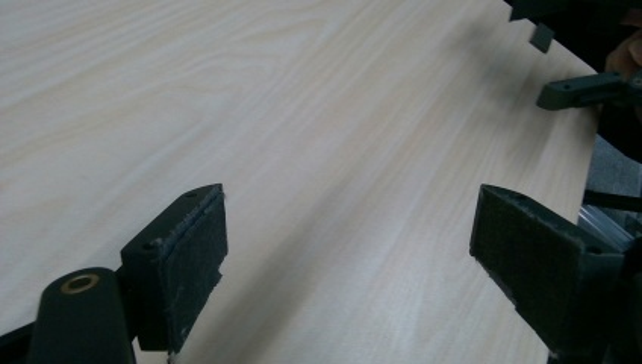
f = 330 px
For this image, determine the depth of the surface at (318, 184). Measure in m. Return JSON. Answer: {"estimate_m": 0.185}
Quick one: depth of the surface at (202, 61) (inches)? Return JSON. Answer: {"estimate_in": 7.8}
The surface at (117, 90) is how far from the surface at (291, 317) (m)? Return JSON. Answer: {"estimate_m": 0.147}
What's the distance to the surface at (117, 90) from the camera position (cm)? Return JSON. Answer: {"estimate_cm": 17.3}
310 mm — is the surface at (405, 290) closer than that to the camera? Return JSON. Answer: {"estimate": true}
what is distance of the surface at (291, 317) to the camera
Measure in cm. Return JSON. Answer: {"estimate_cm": 15.0}
